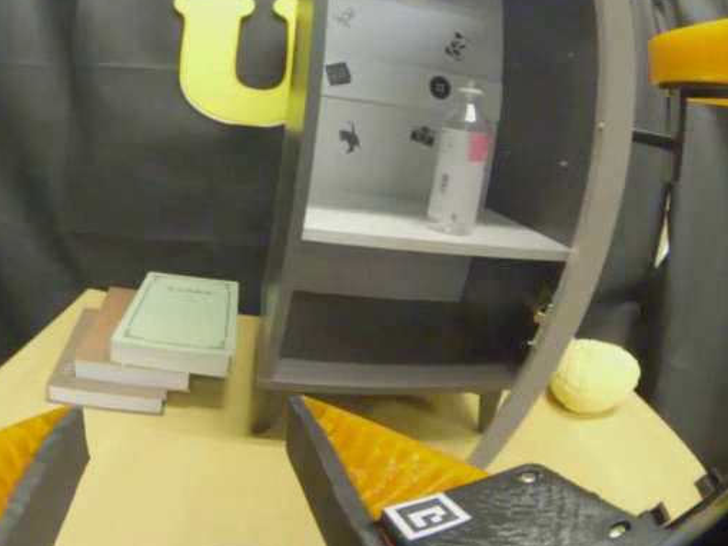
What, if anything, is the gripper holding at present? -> Nothing.
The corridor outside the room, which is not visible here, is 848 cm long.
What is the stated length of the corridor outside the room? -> The corridor is stated to be 848 cm long.
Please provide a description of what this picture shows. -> A robot gripper with orange inner pads is positioned before a light wooden surface bearing a small grey cabinet with a clear bottle on its shelf, a stack of books and a rounded yellow object, against dark fabric.
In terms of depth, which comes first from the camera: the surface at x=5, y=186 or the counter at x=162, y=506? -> the counter at x=162, y=506
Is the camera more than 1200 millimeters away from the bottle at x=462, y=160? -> no
